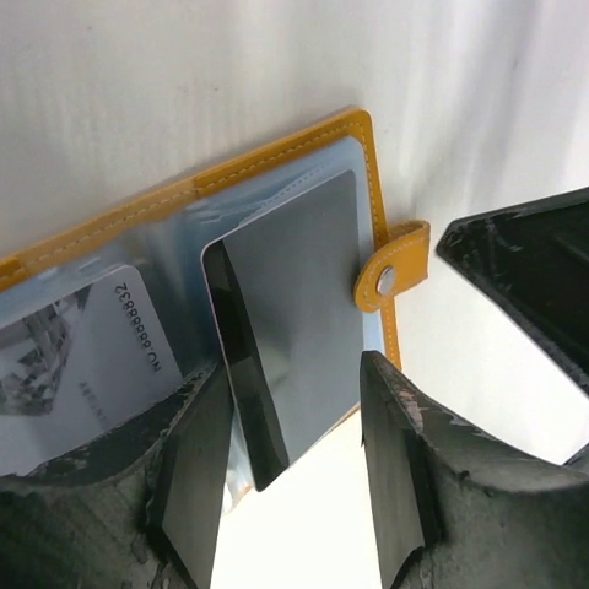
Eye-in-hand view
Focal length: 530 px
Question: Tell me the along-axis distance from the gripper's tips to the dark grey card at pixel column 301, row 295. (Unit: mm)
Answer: Around 15 millimeters

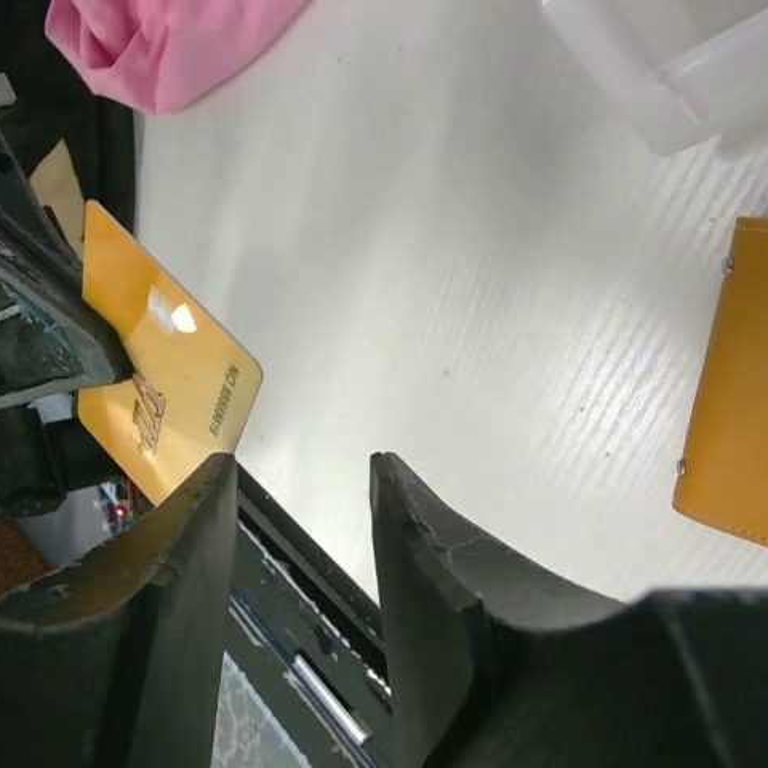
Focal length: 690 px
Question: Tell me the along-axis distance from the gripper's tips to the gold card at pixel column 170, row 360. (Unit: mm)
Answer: Around 19 millimeters

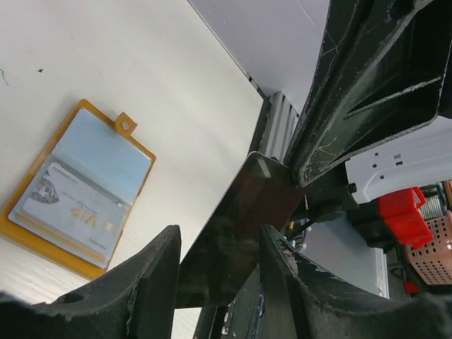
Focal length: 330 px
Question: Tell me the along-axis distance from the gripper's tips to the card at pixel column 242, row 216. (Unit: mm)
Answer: Around 6 millimeters

